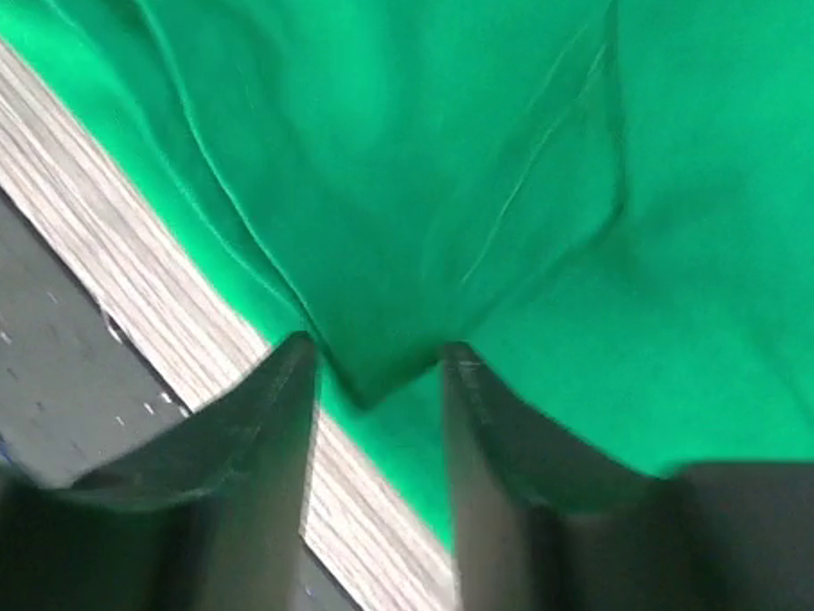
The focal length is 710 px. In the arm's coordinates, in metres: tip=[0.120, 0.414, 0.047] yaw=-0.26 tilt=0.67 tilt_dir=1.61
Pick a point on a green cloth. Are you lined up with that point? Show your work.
Green cloth: at (599, 112)
Spot straight below the gripper: (393, 333)
Gap right in the image ≈ 0.042 m
Gap up in the image ≈ 0.051 m
Image right, in the arm's axes = (cos(yaw), sin(yaw)) = (cos(-0.26), sin(-0.26)) = (0.966, -0.257)
Image up, in the arm's axes = (-sin(yaw), cos(yaw)) = (0.257, 0.966)
Move = gap right * image right + gap up * image up = 0.042 * (0.966, -0.257) + 0.051 * (0.257, 0.966) = (0.054, 0.038) m
New position = tip + move = (0.120, 0.414) + (0.054, 0.038) = (0.174, 0.452) m
Distance to move = sqrt(0.054^2 + 0.038^2) = 0.066 m
Lined up (within 0.02 m)? 0.066 >= 0.02, so no
